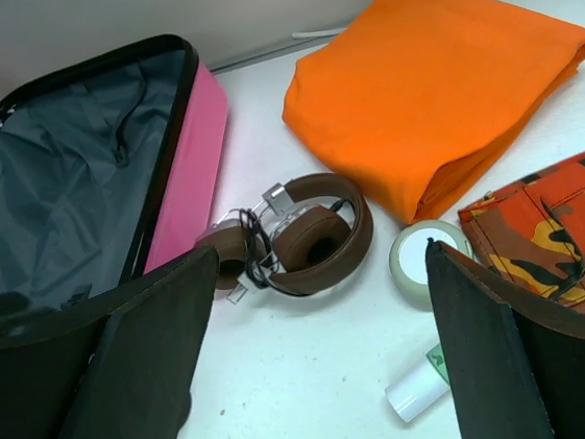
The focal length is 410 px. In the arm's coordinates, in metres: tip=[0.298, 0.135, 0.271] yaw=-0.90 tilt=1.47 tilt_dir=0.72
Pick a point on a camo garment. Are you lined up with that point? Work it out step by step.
Camo garment: at (576, 232)
Where the gripper would land if lowered vertically: (445, 373)
Gap right in the picture ≈ 0.122 m
Gap up in the picture ≈ 0.087 m
Picture right, in the arm's axes = (cos(yaw), sin(yaw)) = (cos(-0.90), sin(-0.90)) = (0.622, -0.783)
Picture up, in the arm's axes = (-sin(yaw), cos(yaw)) = (0.783, 0.622)
Move = gap right · picture right + gap up · picture up = 0.122 · (0.622, -0.783) + 0.087 · (0.783, 0.622) = (0.144, -0.041) m
Goal = tip + move = (0.298, 0.135) + (0.144, -0.041) = (0.442, 0.094) m
Distance to move = √(0.144² + (-0.041)²) = 0.150 m
Lined up (within 0.02 m)? 0.150 ≥ 0.02, so no
